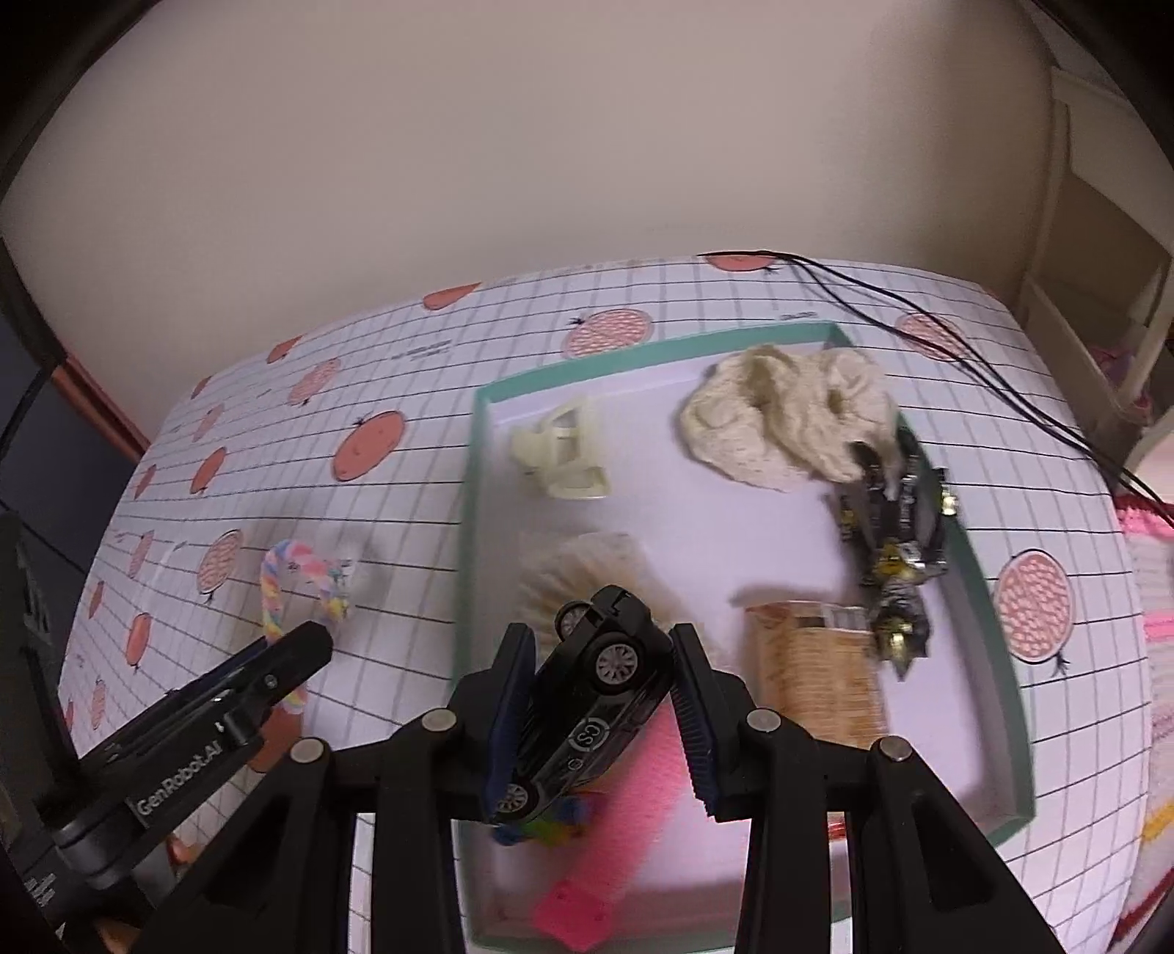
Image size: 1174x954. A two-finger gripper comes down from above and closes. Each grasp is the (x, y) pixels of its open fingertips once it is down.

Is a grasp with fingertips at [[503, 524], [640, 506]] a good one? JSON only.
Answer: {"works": false, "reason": "slips"}

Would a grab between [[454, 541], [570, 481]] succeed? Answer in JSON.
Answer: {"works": false, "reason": "finger_hits_object"}

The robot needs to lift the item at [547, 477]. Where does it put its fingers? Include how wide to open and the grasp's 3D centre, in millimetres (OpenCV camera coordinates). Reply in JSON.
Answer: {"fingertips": [[510, 489], [627, 438]], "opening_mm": 71, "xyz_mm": [-14, -30, 246]}

